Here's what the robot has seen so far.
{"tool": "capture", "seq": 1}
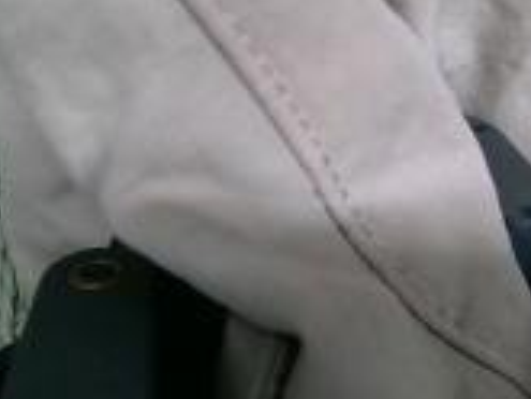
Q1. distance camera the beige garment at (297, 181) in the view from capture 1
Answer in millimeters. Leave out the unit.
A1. 72

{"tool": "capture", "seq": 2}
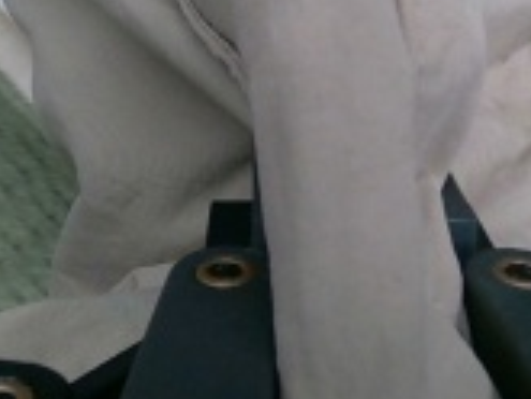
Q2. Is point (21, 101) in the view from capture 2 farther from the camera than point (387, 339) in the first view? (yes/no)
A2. yes

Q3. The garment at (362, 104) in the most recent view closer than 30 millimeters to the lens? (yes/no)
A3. no

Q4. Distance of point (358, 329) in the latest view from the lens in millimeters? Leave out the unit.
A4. 68

